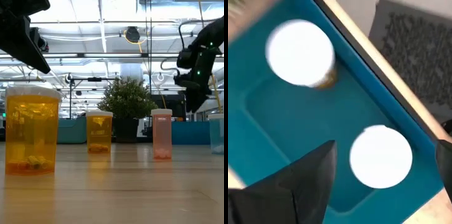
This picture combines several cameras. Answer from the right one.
Lateral offset direction of the blue bin located at (228, 118) relative to the TCP: left or right?
Answer:
In the photo, the blue bin located at (228, 118) is found to the left of the gripper.
How much more forward travel do the fingers need to be level with the blue bin located at (228, 118)?
Answer:
Depth-wise, along the approach, the blue bin located at (228, 118) lies in front of the fingers by 7.1 centimeters.
